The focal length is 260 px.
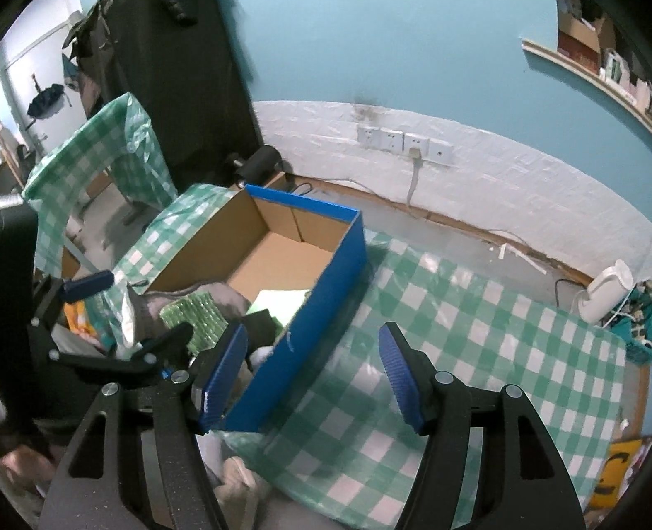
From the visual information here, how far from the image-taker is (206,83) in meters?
0.690

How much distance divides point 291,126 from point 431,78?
23.51 inches

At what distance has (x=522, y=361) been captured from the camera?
27.8 cm

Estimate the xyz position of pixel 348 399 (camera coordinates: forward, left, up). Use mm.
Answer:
(286, -29, -166)

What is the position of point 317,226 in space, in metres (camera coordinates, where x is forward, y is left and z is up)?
(0.394, 0.012, 0.060)

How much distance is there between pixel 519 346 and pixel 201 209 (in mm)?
706

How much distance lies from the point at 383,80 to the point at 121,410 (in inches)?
33.83

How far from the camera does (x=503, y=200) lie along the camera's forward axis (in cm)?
69.4

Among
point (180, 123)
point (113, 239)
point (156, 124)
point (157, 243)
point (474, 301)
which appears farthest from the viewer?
point (113, 239)

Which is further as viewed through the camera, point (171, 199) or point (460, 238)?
point (460, 238)

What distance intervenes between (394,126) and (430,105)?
15.2 centimetres

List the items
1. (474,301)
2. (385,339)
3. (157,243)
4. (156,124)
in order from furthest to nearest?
(156,124) → (157,243) → (474,301) → (385,339)

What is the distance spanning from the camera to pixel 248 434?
0.861ft

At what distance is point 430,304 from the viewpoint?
349 millimetres

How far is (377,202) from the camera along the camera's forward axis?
1.022 m

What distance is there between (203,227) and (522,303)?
1.705ft

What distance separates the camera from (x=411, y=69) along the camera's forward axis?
541mm

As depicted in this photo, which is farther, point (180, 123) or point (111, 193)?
point (111, 193)

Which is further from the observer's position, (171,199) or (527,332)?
(171,199)

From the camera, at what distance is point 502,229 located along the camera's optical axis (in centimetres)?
77.8

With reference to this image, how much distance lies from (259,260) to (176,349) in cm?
32.8

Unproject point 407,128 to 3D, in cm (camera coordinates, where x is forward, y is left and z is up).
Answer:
(70.8, -26.7, 43.6)

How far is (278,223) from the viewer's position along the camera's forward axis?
0.448 meters
